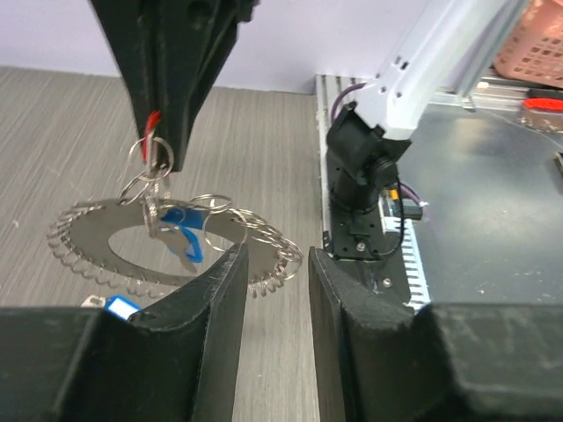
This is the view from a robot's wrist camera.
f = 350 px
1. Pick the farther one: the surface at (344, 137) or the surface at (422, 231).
The surface at (422, 231) is further.
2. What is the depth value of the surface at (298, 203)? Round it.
Maybe 0.49 metres.
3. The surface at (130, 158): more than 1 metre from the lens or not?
No
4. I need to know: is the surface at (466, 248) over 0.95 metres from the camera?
No
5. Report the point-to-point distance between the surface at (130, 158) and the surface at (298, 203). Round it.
~0.26 metres
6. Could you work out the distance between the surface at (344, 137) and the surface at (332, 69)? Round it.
That's roughly 0.35 metres.
